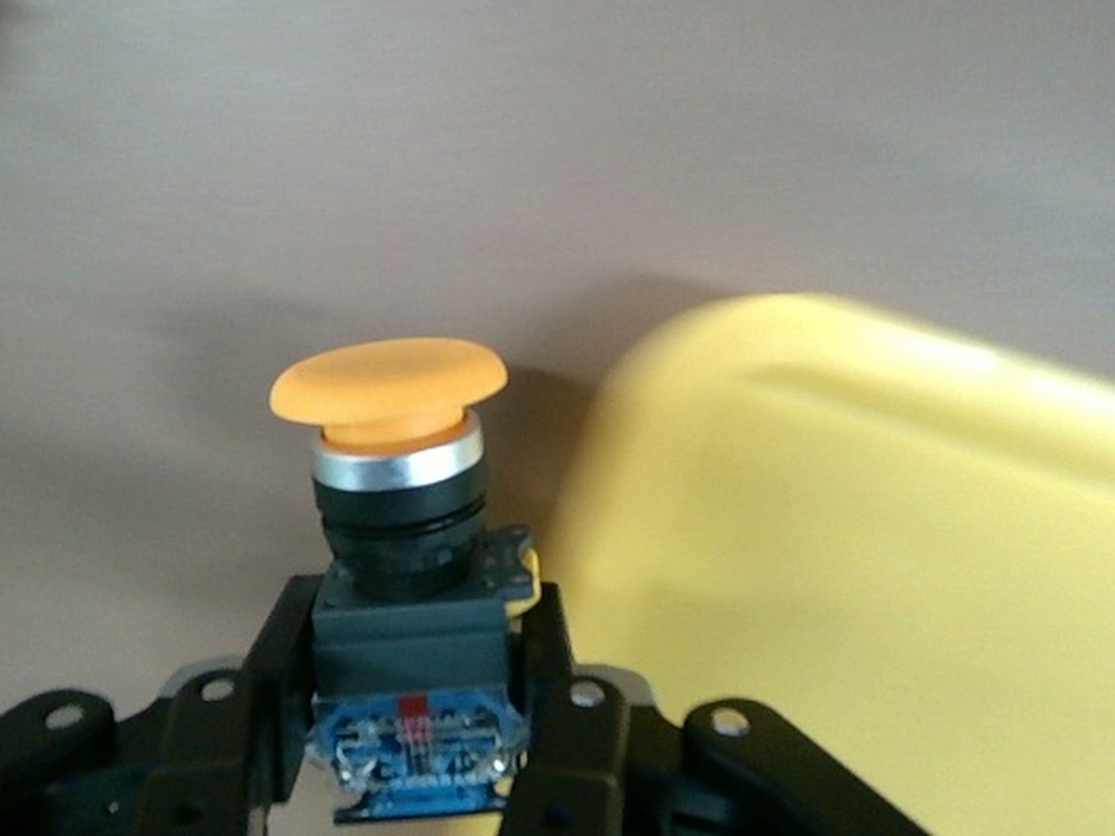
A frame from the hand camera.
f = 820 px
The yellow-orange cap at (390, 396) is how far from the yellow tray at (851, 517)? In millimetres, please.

135 millimetres

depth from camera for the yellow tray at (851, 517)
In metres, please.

0.204 metres

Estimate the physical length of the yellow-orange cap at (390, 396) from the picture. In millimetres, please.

38 millimetres

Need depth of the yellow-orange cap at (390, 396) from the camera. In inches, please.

5.2 inches

